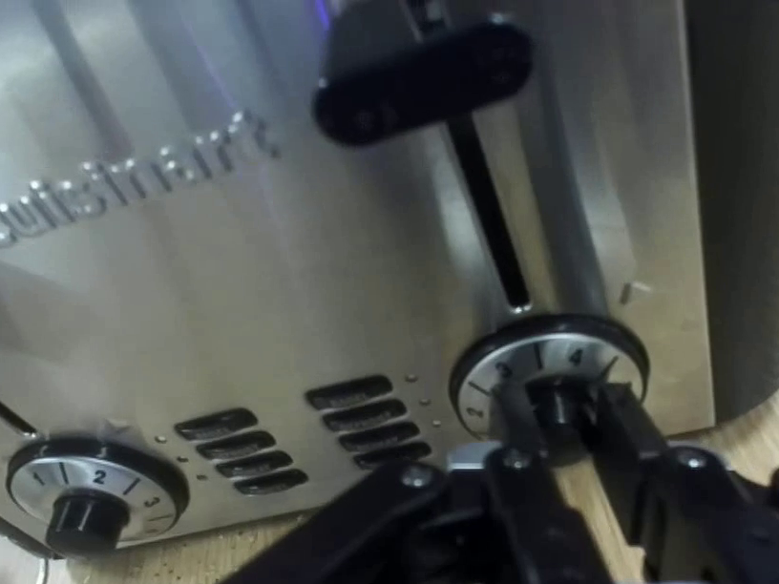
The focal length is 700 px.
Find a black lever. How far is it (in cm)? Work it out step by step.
Location: (409, 77)
Endpoints: (322, 73), (530, 73)
Apparent span = 530 - 322 = 208 px
Actual span: about 2.8 cm
Distance from the camera = focal length * actual span / apparent span = 700 * 2.8 / 208 = 9.4 cm
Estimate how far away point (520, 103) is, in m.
0.12
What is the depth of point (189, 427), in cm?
19.0
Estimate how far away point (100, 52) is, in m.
0.12
